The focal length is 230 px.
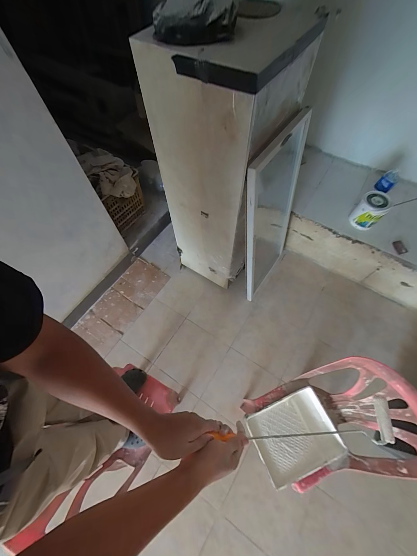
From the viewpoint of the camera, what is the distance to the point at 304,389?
3.532ft

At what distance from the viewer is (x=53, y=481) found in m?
0.522

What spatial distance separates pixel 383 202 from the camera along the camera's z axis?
4.533ft

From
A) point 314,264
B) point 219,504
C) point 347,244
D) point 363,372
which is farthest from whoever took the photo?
point 314,264

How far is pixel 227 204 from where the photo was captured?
110.0 centimetres

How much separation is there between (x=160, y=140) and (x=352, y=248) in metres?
1.417

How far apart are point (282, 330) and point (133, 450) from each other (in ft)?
3.707

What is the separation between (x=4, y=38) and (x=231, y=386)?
6.066 feet

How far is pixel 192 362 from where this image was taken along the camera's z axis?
5.108ft

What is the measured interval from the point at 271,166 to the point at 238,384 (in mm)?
1509

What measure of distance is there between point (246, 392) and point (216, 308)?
23.30 inches

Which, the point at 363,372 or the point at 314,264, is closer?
the point at 363,372

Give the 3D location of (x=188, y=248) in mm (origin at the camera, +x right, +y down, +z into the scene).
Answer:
(-136, -202, 1547)

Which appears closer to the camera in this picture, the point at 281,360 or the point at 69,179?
the point at 69,179

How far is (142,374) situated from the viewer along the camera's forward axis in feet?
3.685

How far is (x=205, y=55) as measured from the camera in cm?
67.2

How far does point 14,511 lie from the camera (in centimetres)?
44.4

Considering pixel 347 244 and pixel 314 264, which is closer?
pixel 347 244

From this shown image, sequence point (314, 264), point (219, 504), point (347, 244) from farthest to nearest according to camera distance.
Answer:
point (314, 264)
point (347, 244)
point (219, 504)

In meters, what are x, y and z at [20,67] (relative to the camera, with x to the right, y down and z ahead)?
(-0.665, -0.747, 0.802)

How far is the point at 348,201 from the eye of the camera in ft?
6.044

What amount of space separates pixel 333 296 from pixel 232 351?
2.936ft

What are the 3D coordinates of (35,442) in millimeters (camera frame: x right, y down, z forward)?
(-377, 359, 494)
